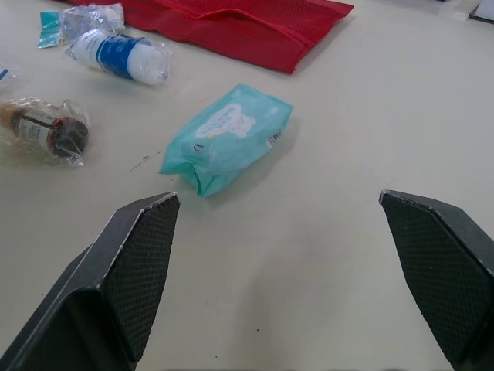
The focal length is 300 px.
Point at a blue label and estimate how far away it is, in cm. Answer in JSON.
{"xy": [113, 50], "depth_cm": 25.1}
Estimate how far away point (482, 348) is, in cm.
6.0
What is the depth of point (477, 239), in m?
0.064
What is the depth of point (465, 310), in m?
0.062
